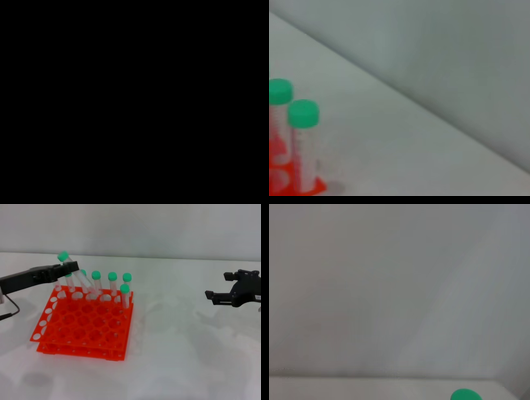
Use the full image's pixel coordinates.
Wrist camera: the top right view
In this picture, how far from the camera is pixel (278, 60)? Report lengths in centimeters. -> approx. 67.6 cm
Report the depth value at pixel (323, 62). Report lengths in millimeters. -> approx. 679 mm
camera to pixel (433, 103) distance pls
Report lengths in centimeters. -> approx. 58.7 cm
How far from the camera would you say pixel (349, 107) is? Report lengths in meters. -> approx. 0.585 m
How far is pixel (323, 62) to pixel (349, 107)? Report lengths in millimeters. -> approx. 121 mm
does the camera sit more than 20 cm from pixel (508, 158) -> yes
